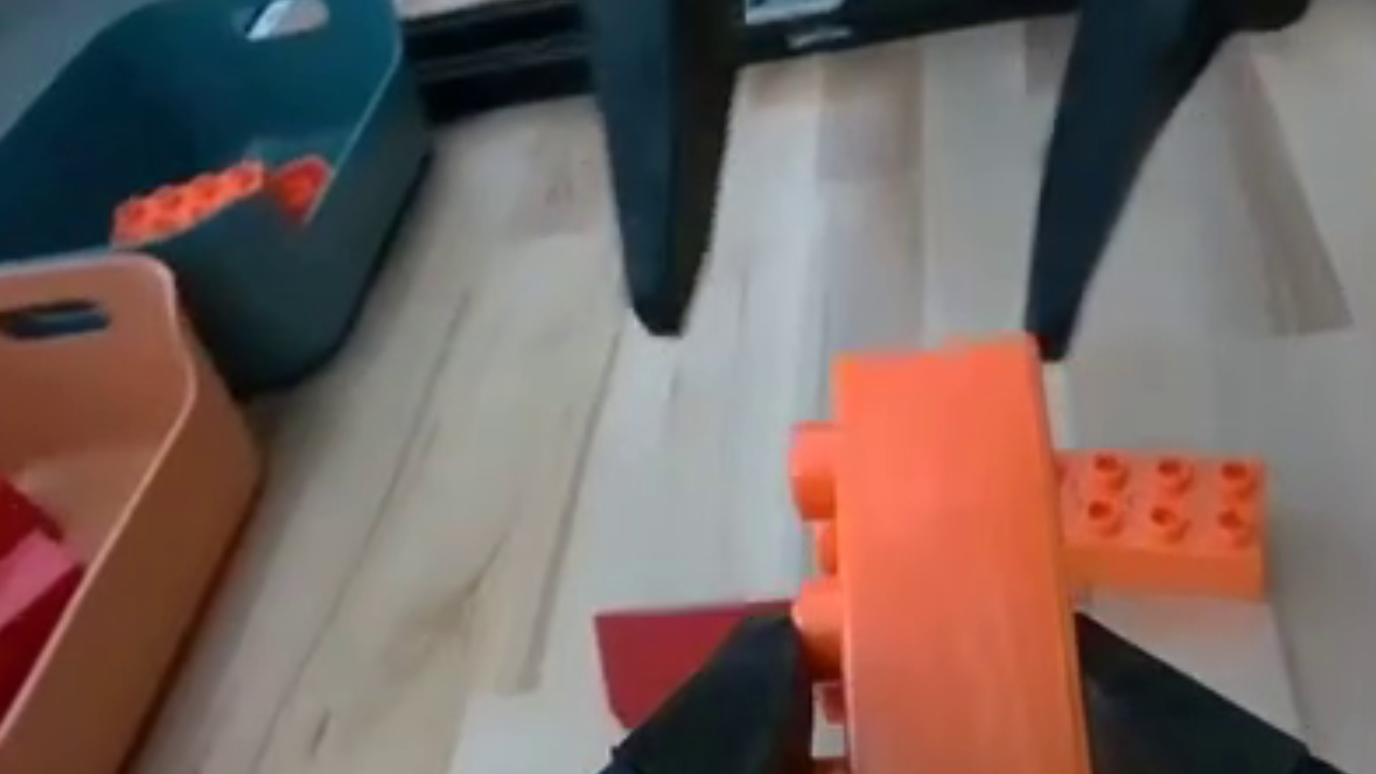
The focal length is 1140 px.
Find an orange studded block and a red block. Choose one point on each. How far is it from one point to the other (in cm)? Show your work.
Orange studded block: at (1164, 513), depth: about 28.7 cm
Red block: at (656, 642), depth: about 29.6 cm
Difference across the image: about 13.4 cm
Depth difference = 29.6 - 28.7 = 0.9 cm
Distance = sqrt(difference across the image^2 + depth difference^2) = sqrt(13.4^2 + 0.9^2) = 13.4 cm
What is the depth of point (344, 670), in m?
0.34
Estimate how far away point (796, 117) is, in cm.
47.8
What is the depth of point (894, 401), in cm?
10.2
